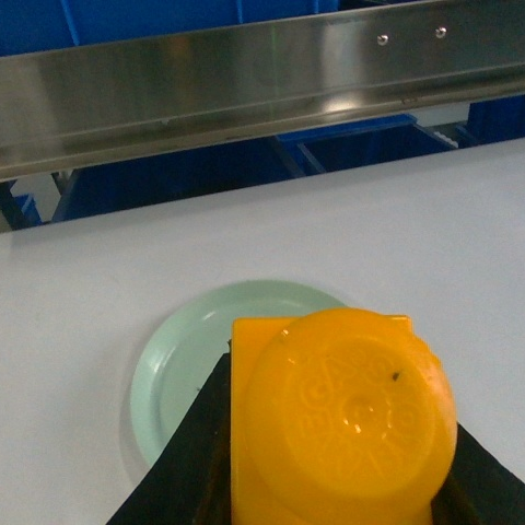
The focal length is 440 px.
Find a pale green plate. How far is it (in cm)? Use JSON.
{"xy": [199, 362], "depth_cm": 33.5}
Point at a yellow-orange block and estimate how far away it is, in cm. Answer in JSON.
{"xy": [342, 416], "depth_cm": 6.0}
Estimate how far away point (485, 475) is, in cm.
6.6
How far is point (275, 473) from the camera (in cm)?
6.1
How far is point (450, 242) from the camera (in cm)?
42.3
